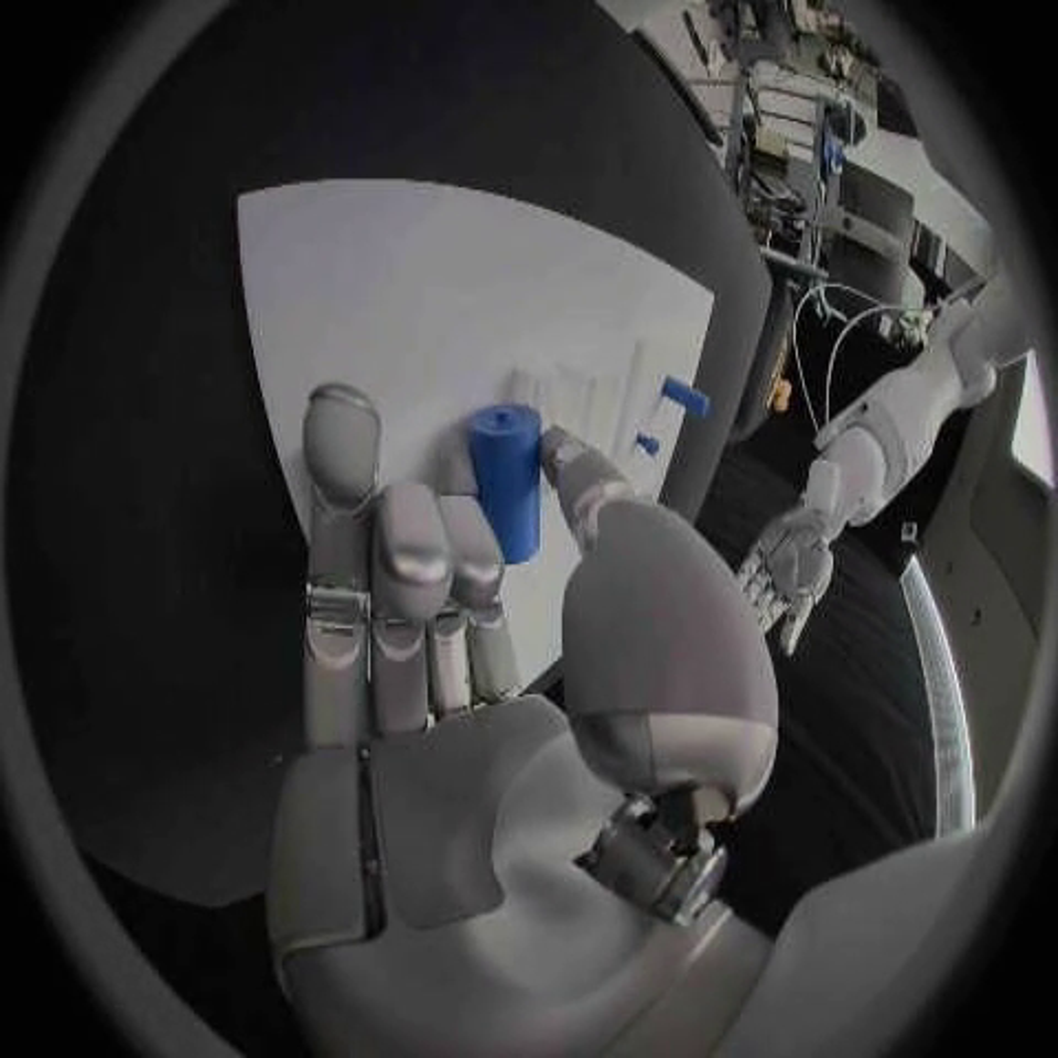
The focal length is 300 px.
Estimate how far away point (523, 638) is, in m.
0.287
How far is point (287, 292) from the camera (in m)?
0.065
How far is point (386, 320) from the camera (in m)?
0.092
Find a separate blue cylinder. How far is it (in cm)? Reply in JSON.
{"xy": [505, 439], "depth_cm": 12.7}
